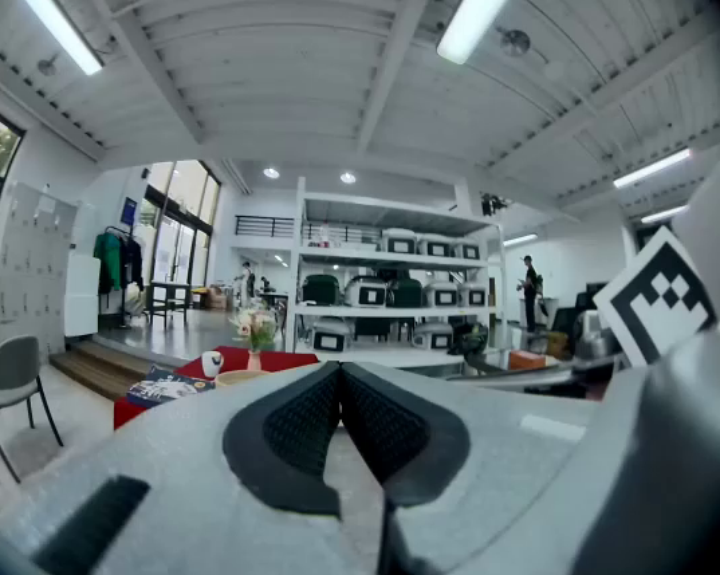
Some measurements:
Of the two, point (378, 292) and point (374, 180), the one nearest the camera is point (378, 292).
From point (511, 278) to point (351, 207) it is 6.46 metres.
The real-world distance between point (374, 180) and point (378, 292) is approximately 5.30 metres.
The photo places point (511, 278) at a depth of 5.78 metres.
